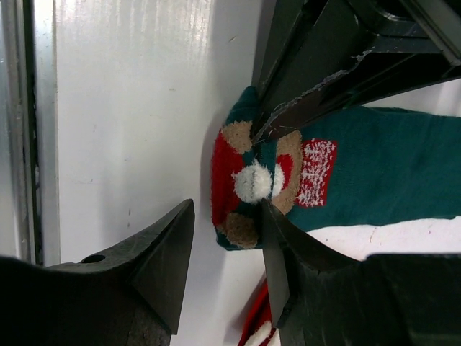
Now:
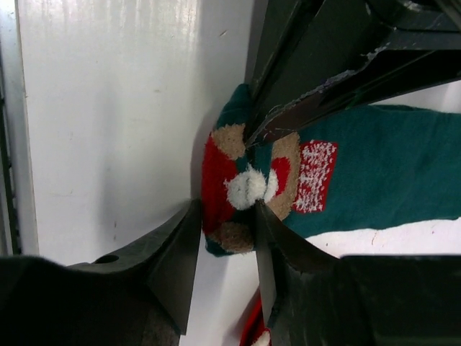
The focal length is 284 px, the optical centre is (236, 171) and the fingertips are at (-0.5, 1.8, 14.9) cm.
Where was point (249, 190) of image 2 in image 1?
[254, 182]
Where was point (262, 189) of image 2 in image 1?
[267, 183]
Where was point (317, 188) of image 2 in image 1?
[318, 184]
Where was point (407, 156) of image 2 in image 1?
[403, 155]
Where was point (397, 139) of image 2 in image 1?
[393, 139]
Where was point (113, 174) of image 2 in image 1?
[130, 164]
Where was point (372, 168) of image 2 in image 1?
[370, 166]
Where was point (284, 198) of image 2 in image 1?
[287, 193]
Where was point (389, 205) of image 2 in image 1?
[387, 202]
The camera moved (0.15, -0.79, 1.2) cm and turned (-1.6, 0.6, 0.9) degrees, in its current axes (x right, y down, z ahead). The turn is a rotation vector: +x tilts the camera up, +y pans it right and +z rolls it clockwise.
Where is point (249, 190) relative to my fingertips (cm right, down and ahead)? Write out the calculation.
Match in image 1: (254, 182)
Lens distortion: small
With the camera's turn undone = (254, 182) rotated by (1.6, -0.6, -0.9) degrees = (251, 174)
Parallax in y = 174 - 190 = -16 px
Pixels from centre = 174 - 171 = 3 px
Depth = (focal length * move down - pixels from centre * move ahead) / parallax = (284 * (-0.79) - 3 * 1.2) / (-16) = (-224.36 - 3.6) / (-16) = -227.96 / (-16) = 14.2 cm
Right of the camera = (x - centre x) * depth / focal length = (249 - 236) * 14.2 / 284 = 0.7 cm
Down from the camera = (y - centre y) * depth / focal length = (190 - 171) * 14.2 / 284 = 1.0 cm
From the fingertips = (right, down, depth) - fingertips = (0.7, 1.0, 14.2) - (-0.5, 1.8, 14.9) = (1.2, -0.8, -0.7) cm
Is that point where the fingertips would close? maybe
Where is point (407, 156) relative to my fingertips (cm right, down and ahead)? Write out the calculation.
Match in image 1: (403, 155)
Lens distortion: small
With the camera's turn undone = (403, 155) rotated by (1.6, -0.6, -0.9) degrees = (399, 145)
Parallax in y = 145 - 156 = -11 px
Pixels from centre = 145 - 171 = -26 px
Depth = (focal length * move down - pixels from centre * move ahead) / parallax = (284 * (-0.79) - (-26) * 1.2) / (-11) = (-224.36 - (-31.2)) / (-11) = -193.16 / (-11) = 17.6 cm
Right of the camera = (x - centre x) * depth / focal length = (407 - 236) * 17.6 / 284 = 10.6 cm
Down from the camera = (y - centre y) * depth / focal length = (156 - 171) * 17.6 / 284 = -0.9 cm
From the fingertips = (right, down, depth) - fingertips = (10.6, -0.9, 17.6) - (-0.5, 1.8, 14.9) = (11.1, -2.7, 2.7) cm
Is that point where the fingertips would close? no
